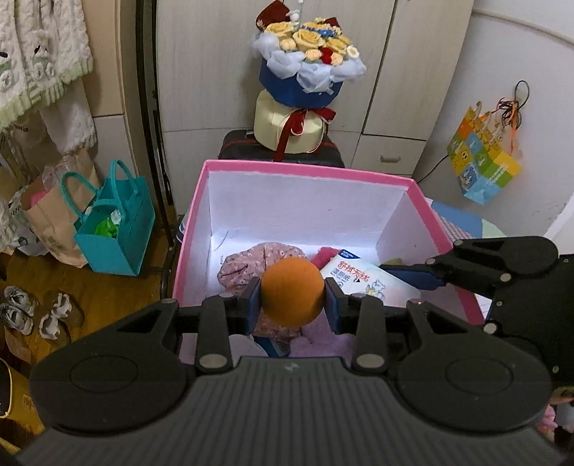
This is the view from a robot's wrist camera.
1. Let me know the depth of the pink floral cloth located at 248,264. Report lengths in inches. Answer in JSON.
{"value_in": 9.4}
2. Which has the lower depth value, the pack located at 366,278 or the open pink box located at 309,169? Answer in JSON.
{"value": "pack"}
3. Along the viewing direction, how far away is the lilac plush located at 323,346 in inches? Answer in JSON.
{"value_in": 6.8}
